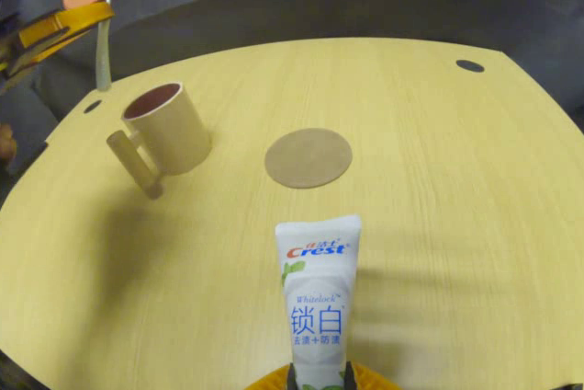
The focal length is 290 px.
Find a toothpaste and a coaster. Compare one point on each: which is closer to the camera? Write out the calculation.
Toothpaste: pixel (318, 292), depth: about 12.6 cm
Coaster: pixel (308, 157), depth: about 28.8 cm
Compare the depths: 12.6 < 28.8
Closer to the camera: toothpaste
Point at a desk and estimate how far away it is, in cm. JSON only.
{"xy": [489, 219], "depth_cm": 23.5}
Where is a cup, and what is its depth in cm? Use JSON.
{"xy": [166, 127], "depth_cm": 24.4}
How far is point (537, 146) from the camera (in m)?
0.28
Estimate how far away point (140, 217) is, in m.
0.27
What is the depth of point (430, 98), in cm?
33.2
